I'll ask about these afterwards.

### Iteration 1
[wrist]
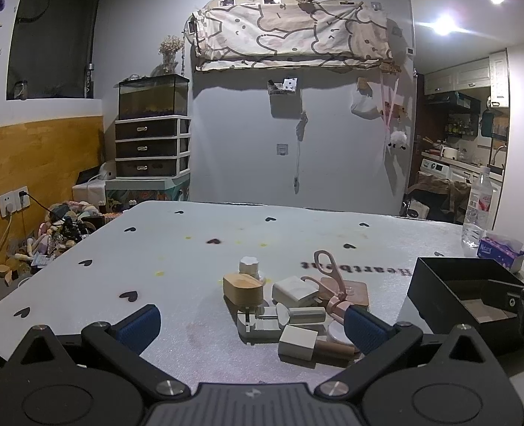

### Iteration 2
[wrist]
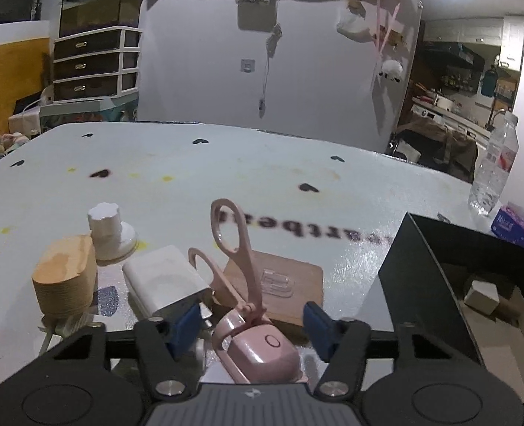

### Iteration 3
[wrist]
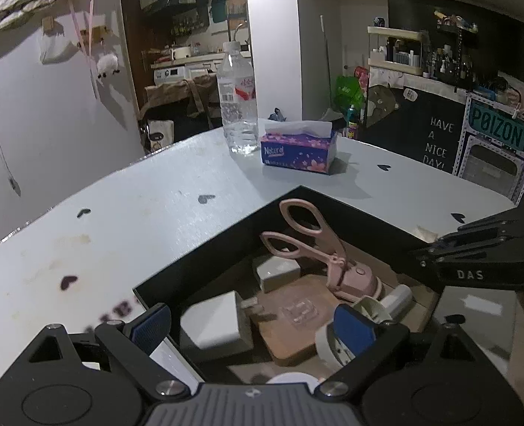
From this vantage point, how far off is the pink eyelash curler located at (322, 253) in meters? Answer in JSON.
{"answer_m": 0.24}
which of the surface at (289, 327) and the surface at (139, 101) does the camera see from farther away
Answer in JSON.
{"answer": "surface at (139, 101)"}
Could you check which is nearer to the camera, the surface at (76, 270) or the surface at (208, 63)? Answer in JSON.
{"answer": "surface at (76, 270)"}
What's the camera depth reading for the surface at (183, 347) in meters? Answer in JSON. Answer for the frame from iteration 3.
{"answer_m": 0.18}
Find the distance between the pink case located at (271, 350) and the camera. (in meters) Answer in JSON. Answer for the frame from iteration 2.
{"answer_m": 0.13}
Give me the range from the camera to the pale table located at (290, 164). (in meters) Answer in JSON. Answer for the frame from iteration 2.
{"answer_m": 0.43}
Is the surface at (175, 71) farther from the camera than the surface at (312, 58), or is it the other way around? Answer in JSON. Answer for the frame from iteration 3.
{"answer": "surface at (175, 71)"}
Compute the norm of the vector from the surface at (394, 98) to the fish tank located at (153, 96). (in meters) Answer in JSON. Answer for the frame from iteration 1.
{"answer_m": 1.13}
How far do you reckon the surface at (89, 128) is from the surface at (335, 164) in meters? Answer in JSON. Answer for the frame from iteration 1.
{"answer_m": 1.29}
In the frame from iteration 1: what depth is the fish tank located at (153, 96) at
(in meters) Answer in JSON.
{"answer_m": 1.12}
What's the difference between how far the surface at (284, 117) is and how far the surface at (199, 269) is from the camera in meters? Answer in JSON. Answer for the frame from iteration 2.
{"answer_m": 0.88}
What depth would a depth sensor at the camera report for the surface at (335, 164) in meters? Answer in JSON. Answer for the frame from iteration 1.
{"answer_m": 1.31}
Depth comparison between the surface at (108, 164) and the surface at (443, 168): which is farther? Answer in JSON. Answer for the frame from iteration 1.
{"answer": "surface at (443, 168)"}
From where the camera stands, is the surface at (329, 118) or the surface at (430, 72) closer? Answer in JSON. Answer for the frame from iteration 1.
{"answer": "surface at (329, 118)"}
